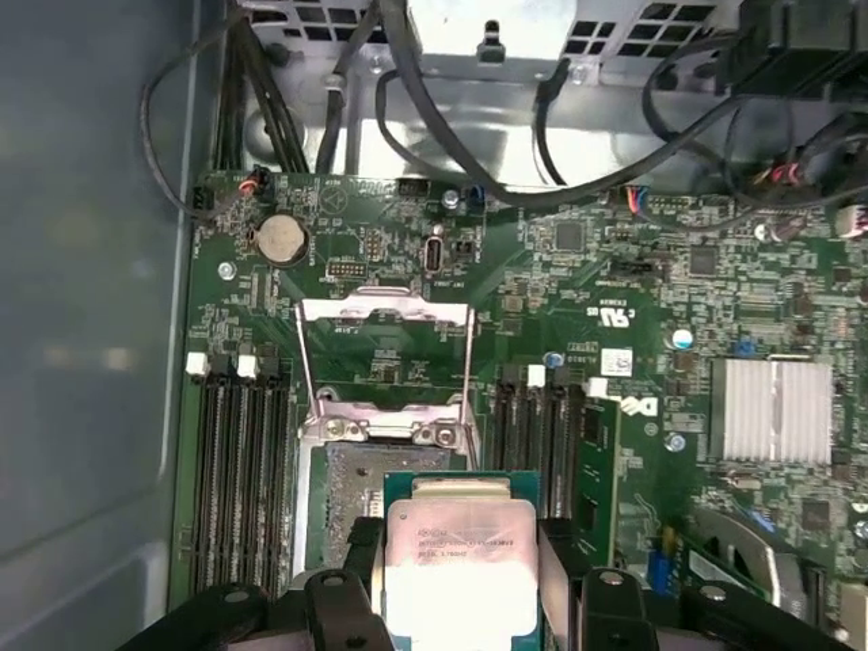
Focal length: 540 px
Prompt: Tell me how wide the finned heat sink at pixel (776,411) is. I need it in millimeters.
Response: My estimate is 46 millimeters.

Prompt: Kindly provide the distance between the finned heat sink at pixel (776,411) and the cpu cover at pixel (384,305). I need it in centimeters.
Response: Estimated: 17 centimeters.

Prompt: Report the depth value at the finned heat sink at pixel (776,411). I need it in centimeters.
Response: Somewhere near 22 centimeters.

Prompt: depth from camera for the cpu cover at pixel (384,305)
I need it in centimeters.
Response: The cpu cover at pixel (384,305) sits about 23 centimeters away.

